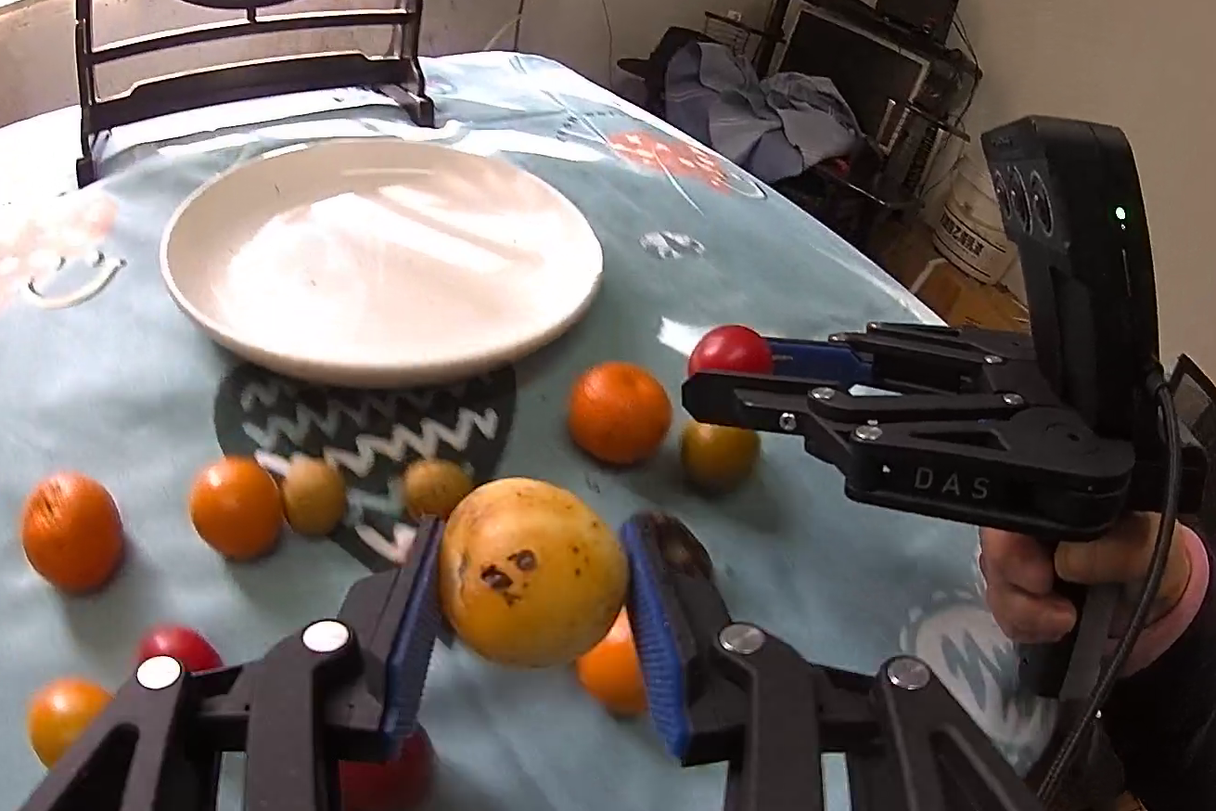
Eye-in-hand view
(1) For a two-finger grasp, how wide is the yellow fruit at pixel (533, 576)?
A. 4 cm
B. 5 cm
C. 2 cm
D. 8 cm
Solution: A
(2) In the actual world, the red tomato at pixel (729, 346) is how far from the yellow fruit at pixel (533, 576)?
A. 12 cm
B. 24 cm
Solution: A
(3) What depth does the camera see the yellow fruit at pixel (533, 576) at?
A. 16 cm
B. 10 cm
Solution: B
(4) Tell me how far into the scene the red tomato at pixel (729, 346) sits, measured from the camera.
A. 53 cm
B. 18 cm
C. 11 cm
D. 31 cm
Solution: B
